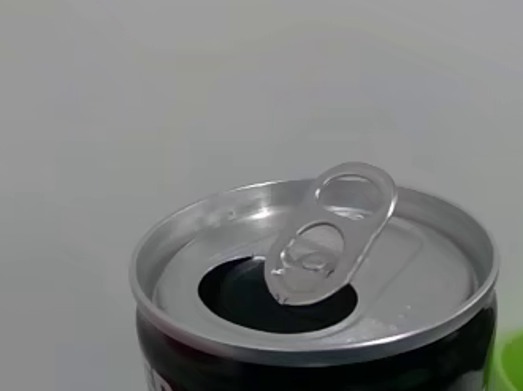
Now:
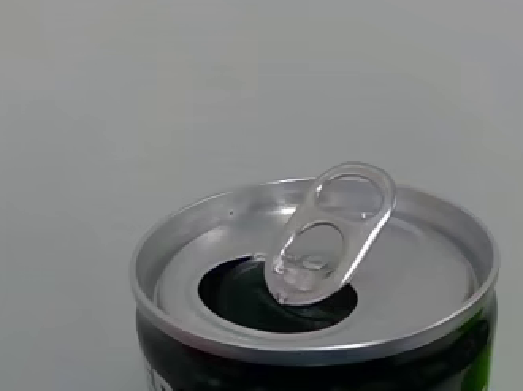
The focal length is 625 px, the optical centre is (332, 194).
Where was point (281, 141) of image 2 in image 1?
[327, 117]
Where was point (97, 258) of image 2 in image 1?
[217, 175]
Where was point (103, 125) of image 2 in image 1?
[239, 91]
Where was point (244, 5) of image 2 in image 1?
[323, 33]
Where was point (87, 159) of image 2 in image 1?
[227, 110]
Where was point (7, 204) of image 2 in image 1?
[178, 131]
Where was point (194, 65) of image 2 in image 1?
[292, 63]
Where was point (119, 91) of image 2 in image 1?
[252, 71]
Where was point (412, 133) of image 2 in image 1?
[396, 124]
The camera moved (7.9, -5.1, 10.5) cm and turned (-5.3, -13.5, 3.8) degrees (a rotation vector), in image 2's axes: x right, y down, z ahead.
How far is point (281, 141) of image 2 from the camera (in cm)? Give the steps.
Match in image 1: (327, 117)
Lens distortion: small
With the camera's turn undone = (327, 117) rotated by (5.3, 13.5, -3.8) degrees = (471, 50)
Shift in x = 471 - 281 = 190 px
Pixels from centre = 471 - 332 = 139 px
Depth = (focal length × move right - pixels from centre × move ahead) / shift = (625 × 7.9 - 139 × 10.5) / 190 = (4937.5 - 1459.5) / 190 = 3478 / 190 = 18.3 cm
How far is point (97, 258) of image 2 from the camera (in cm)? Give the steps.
Match in image 1: (217, 175)
Lens distortion: small
With the camera's turn undone = (217, 175) rotated by (5.3, 13.5, -3.8) degrees = (362, 120)
Shift in x = 362 - 97 = 265 px
Pixels from centre = 362 - 332 = 30 px
Depth = (focal length × move right - pixels from centre × move ahead) / shift = (625 × 7.9 - 30 × 10.5) / 265 = (4937.5 - 315) / 265 = 4622.5 / 265 = 17.4 cm
